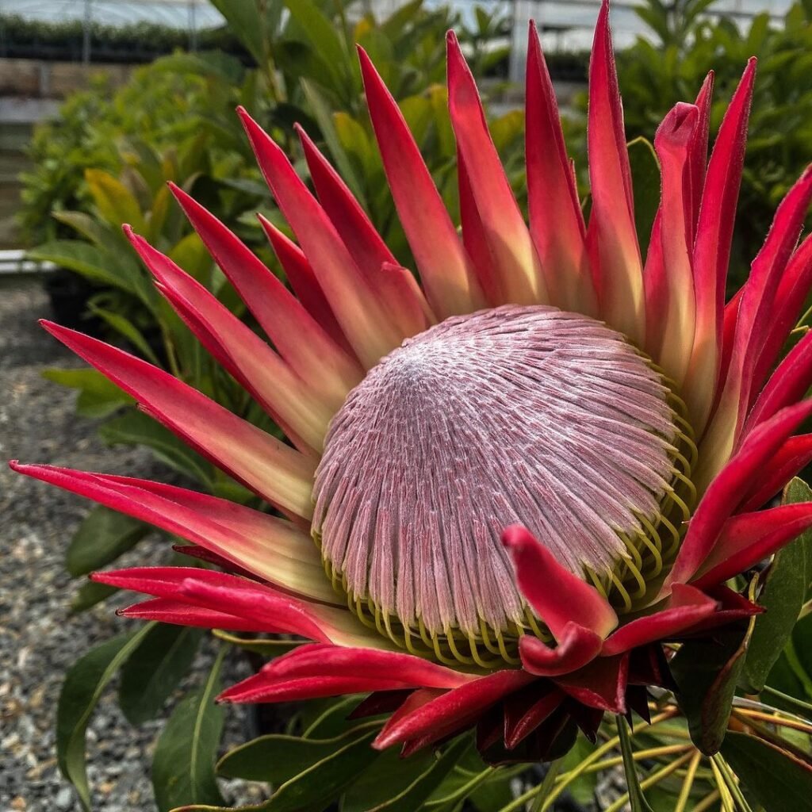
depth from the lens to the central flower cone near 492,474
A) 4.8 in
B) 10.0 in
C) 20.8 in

B

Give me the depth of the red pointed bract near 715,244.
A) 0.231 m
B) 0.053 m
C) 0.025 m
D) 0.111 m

A

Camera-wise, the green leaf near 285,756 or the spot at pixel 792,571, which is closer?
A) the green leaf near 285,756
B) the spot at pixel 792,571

B

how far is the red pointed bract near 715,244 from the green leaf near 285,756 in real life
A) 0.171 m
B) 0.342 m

A

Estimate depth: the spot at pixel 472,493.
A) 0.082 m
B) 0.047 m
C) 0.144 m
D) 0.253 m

D

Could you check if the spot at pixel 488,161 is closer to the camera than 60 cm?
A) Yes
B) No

A

